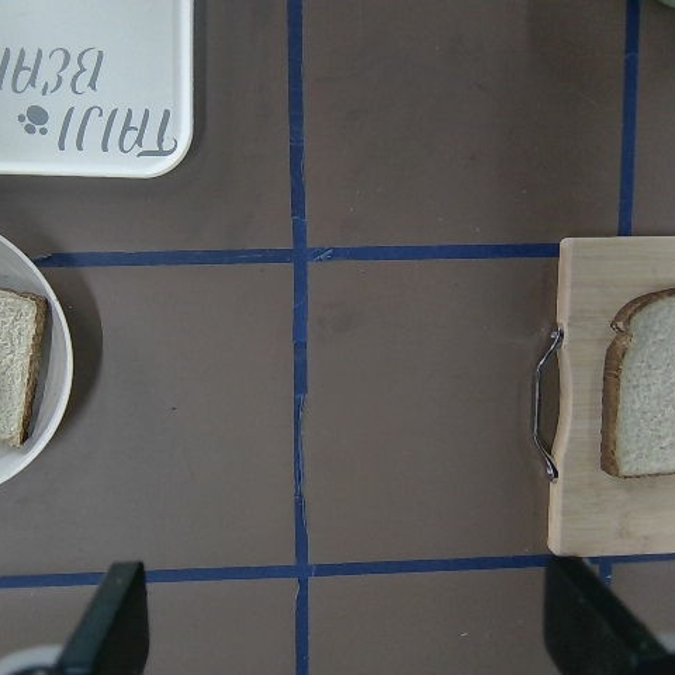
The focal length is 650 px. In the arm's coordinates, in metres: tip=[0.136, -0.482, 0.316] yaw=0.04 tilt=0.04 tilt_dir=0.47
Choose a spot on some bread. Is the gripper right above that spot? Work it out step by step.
Bread: at (672, 357)
Spot straight below the gripper: (293, 384)
Offset right in the picture ≈ 0.271 m
Offset up in the picture ≈ 0.016 m
Picture right, in the arm's axes = (cos(yaw), sin(yaw)) = (cos(0.04), sin(0.04)) = (0.999, 0.040)
Picture up, in the arm's axes = (-sin(yaw), cos(yaw)) = (-0.040, 0.999)
Move = offset right · picture right + offset up · picture up = 0.271 · (0.999, 0.040) + 0.016 · (-0.040, 0.999) = (0.270, 0.027) m
New position = tip + move = (0.136, -0.482) + (0.270, 0.027) = (0.406, -0.455) m
Distance to move = √(0.270² + 0.027²) = 0.271 m
Lined up (within 0.02 m)? 0.271 ≥ 0.02, so no
